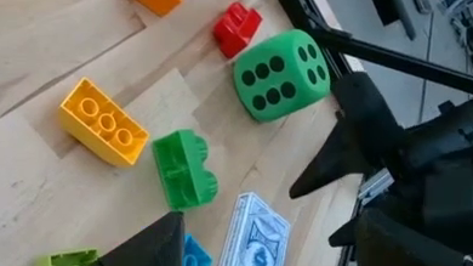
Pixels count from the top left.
Would the gripper fingertips be able to reach the green dotted die by moving at most 70 cm in a straight line? Write 1 for yes and 0 for no.
1

Would the gripper's fingertips need to travel 20 cm or less in a straight line to reach the red block seen at column 237, row 27? Write 1 for yes and 0 for no.
0

Horizontally in the image, is the red block seen at column 237, row 27 on the left or the right of the yellow block seen at column 102, row 123?
right

